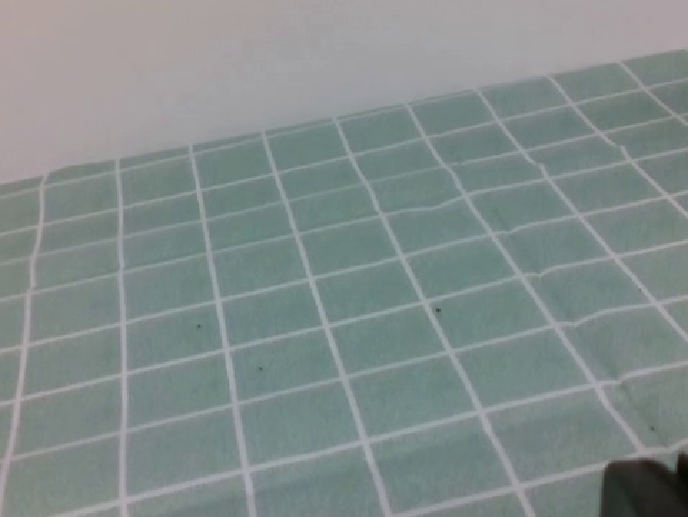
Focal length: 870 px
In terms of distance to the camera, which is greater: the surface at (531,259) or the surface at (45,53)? the surface at (45,53)
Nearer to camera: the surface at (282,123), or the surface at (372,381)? the surface at (372,381)
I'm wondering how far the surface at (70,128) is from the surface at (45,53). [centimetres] 4.8 centimetres
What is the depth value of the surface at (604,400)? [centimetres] 34.0 centimetres
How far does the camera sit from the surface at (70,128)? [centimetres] 53.5 centimetres
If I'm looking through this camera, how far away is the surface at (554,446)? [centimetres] 32.4 centimetres
